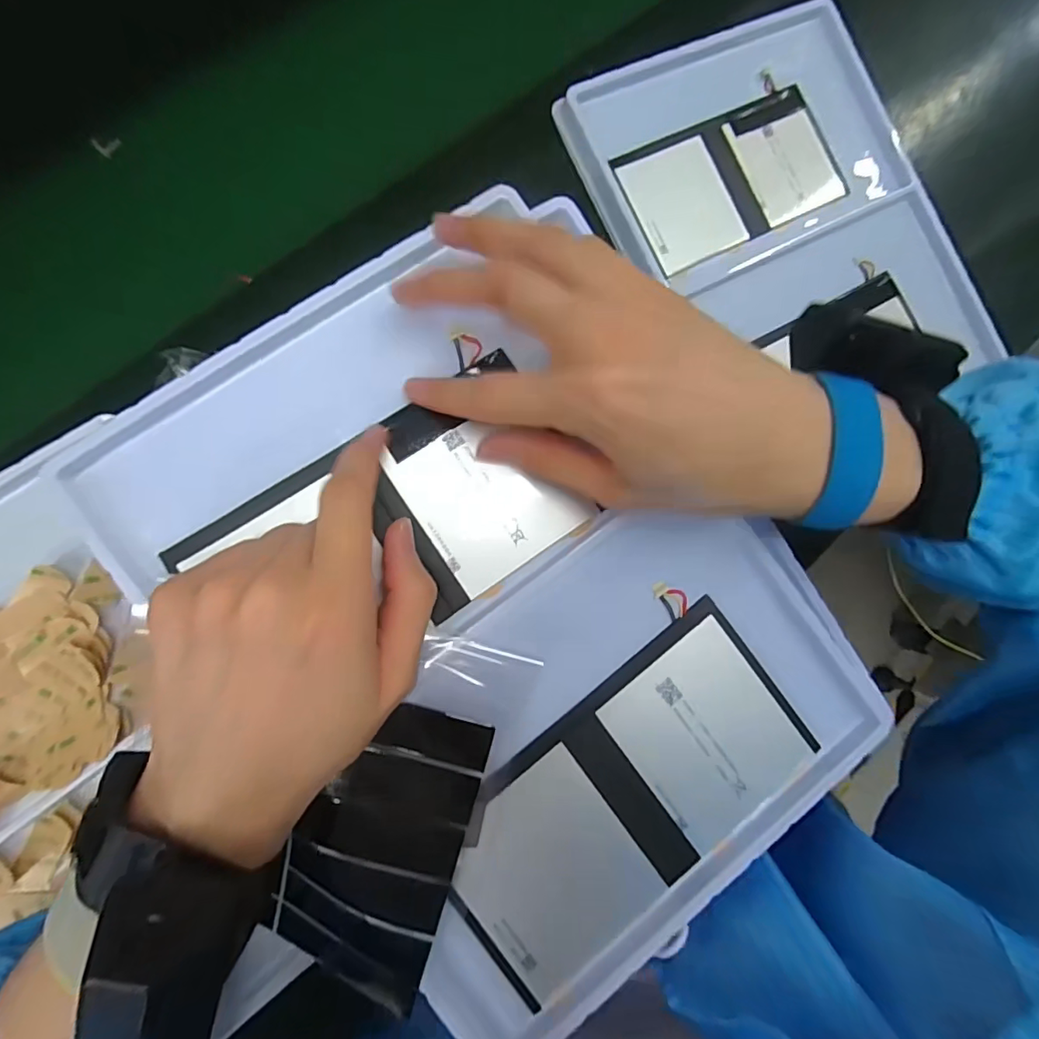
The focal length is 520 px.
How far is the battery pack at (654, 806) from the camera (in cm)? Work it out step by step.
Edge pixels: (474, 933), (762, 668)
True size ~ 17.9 cm
Size in pixels = sqrt((762 - 474)**2 + (933 - 668)**2) = 391 px
Depth = focal length * true size / size in pixels = 520 * 17.9 / 391 = 23.8 cm
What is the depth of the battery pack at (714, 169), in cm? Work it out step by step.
Edge pixels: (634, 218), (820, 133)
True size ~ 15.3 cm
Size in pixels = sqrt((820 - 634)**2 + (218 - 133)**2) = 205 px
Depth = focal length * true size / size in pixels = 520 * 15.3 / 205 = 38.8 cm
